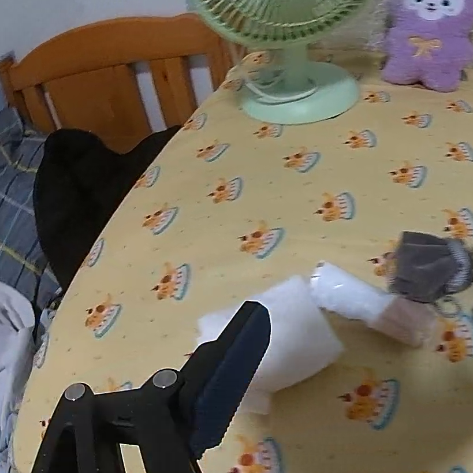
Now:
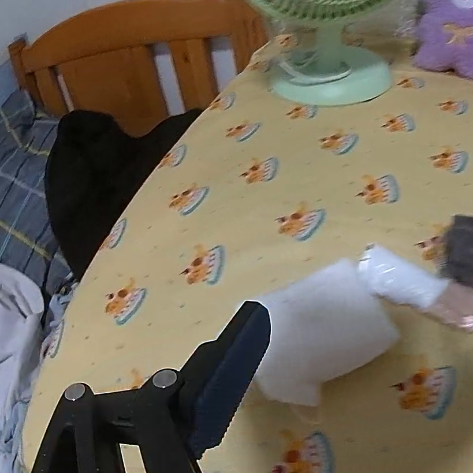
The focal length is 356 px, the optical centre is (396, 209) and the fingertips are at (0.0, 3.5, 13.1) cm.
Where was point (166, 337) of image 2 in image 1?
[138, 350]
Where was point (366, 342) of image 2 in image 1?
[314, 354]
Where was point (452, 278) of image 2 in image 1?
[400, 294]
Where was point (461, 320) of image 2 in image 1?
[407, 335]
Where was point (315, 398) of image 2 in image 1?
[266, 407]
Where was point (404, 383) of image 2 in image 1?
[350, 394]
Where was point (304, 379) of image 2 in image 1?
[258, 388]
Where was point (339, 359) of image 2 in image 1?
[289, 370]
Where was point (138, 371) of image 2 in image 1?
[114, 380]
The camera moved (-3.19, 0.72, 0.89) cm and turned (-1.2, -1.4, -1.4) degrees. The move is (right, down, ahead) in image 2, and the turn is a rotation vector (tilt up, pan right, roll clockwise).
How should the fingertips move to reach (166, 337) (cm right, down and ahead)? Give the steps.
Same point in image 1: (138, 350)
Lens distortion: too large to triangulate
Depth ≈ 19.8 cm
Right of the camera ≈ -16.0 cm
Down from the camera ≈ 8.9 cm
Offset = (right, down, depth) - fingertips = (-16.0, 8.9, 19.8) - (0.0, 3.5, 13.1) = (-16.0, 5.4, 6.7) cm
Between the fingers? no
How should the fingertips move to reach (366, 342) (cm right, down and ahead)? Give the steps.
Same point in image 1: (314, 354)
Lens distortion: too large to triangulate
Depth ≈ 20.0 cm
Right of the camera ≈ -1.8 cm
Down from the camera ≈ 7.9 cm
Offset = (right, down, depth) - fingertips = (-1.8, 7.9, 20.0) - (0.0, 3.5, 13.1) = (-1.8, 4.4, 6.9) cm
Between the fingers? no
